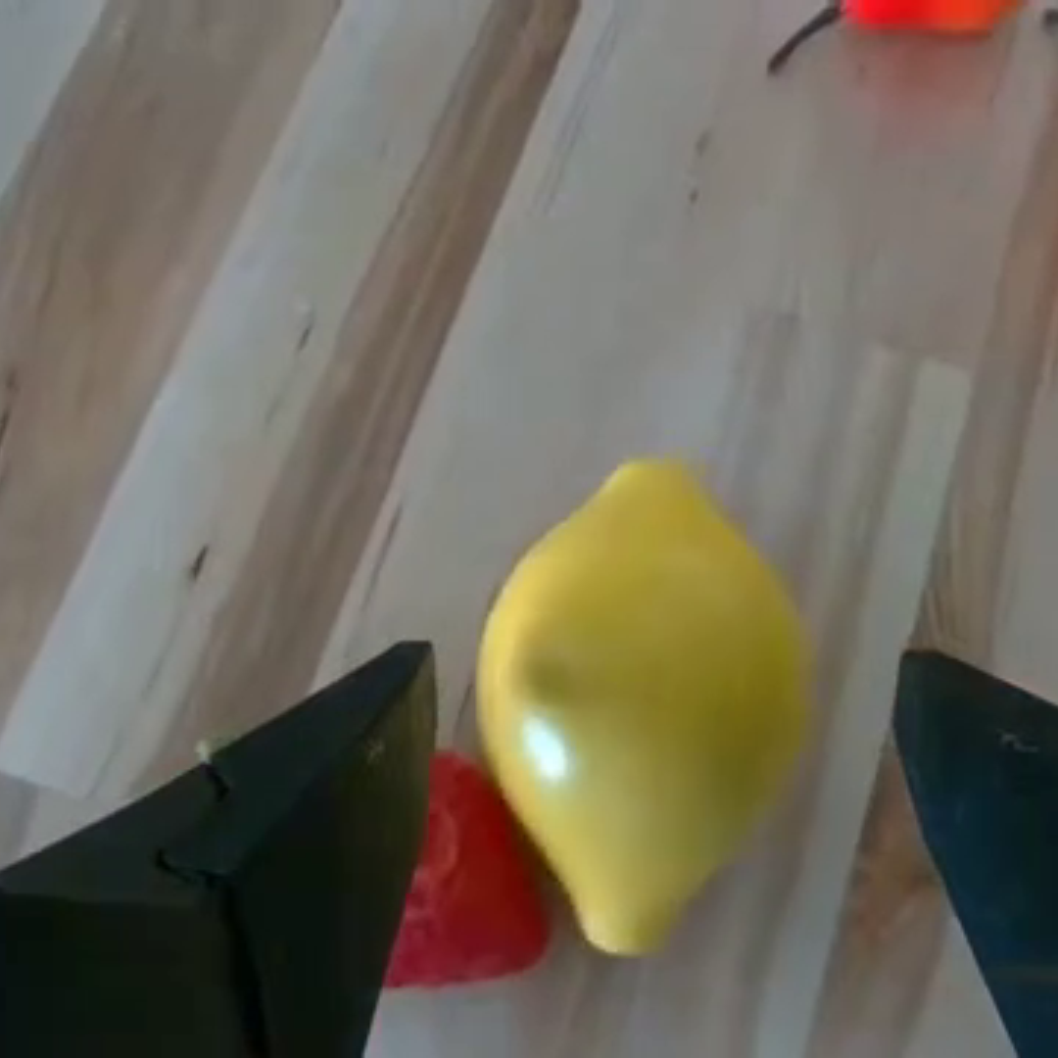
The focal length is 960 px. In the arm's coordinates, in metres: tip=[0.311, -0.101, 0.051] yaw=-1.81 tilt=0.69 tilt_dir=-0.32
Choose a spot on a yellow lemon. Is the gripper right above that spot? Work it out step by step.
Yellow lemon: at (639, 697)
Where the gripper would land: (664, 702)
Gap right in the picture ~ -0.002 m
Gap up in the picture ~ 0.001 m
Picture right, in the arm's axes = (cos(yaw), sin(yaw)) = (cos(-1.81), sin(-1.81)) = (-0.237, -0.972)
Picture up, in the arm's axes = (-sin(yaw), cos(yaw)) = (0.972, -0.237)
Move = gap right * picture right + gap up * picture up = -0.002 * (-0.237, -0.972) + 0.001 * (0.972, -0.237) = (0.001, 0.002) m
New position = tip + move = (0.311, -0.101) + (0.001, 0.002) = (0.312, -0.099) m
Distance to move = sqrt(0.001**2 + 0.002**2) = 0.002 m
Lined up (within 0.02 m)? 0.002 < 0.02, so yes
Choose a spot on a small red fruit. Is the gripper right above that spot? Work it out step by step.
Small red fruit: at (454, 900)
Where the gripper would land: (664, 702)
Gap right in the picture ~ -0.025 m
Gap up in the picture ~ -0.021 m
Picture right, in the arm's axes = (cos(yaw), sin(yaw)) = (cos(-1.81), sin(-1.81)) = (-0.237, -0.972)
Picture up, in the arm's axes = (-sin(yaw), cos(yaw)) = (0.972, -0.237)
Move = gap right * picture right + gap up * picture up = -0.025 * (-0.237, -0.972) + (-0.021) * (0.972, -0.237) = (-0.014, 0.029) m
New position = tip + move = (0.311, -0.101) + (-0.014, 0.029) = (0.297, -0.072) m
Distance to move = sqrt((-0.014)**2 + 0.029**2) = 0.032 m
Lined up (within 0.02 m)? 0.032 >= 0.02, so no
